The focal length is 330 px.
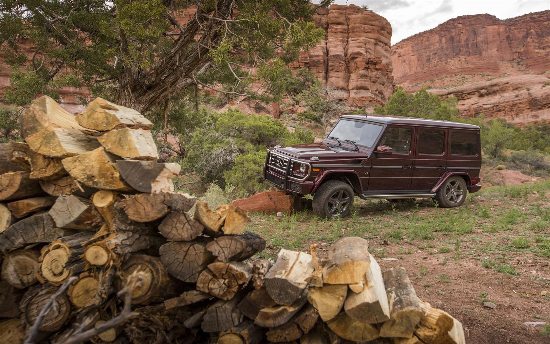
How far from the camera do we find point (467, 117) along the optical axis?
46.4 meters

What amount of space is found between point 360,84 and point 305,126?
16336 millimetres

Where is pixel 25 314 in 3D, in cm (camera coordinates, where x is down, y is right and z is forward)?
(106, -187, 250)

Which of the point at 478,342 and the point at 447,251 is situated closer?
the point at 478,342

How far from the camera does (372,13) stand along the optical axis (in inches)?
2044

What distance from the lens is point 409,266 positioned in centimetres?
438

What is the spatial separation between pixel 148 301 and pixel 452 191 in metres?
7.83

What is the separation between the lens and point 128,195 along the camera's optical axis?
2.79 m

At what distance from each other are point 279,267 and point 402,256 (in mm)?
2879

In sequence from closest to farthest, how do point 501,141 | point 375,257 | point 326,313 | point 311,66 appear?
1. point 326,313
2. point 375,257
3. point 501,141
4. point 311,66

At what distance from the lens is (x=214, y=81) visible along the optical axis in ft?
39.4

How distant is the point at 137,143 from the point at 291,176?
13.5 ft

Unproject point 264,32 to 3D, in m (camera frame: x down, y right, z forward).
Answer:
(-3.43, -0.26, 8.23)

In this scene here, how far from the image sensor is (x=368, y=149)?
6969mm

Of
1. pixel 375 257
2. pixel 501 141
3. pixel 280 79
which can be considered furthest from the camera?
pixel 501 141

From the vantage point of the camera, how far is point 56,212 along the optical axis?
2.66 m

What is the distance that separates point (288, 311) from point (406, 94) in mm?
27871

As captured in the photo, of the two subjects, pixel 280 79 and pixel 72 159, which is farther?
pixel 280 79

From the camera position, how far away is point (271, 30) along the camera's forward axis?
8.16 meters

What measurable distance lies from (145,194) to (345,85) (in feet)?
157

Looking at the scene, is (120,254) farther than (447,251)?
No

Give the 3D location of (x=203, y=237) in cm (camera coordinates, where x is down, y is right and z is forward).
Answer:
(57, -62, 291)

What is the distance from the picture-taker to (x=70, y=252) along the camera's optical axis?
2525 mm
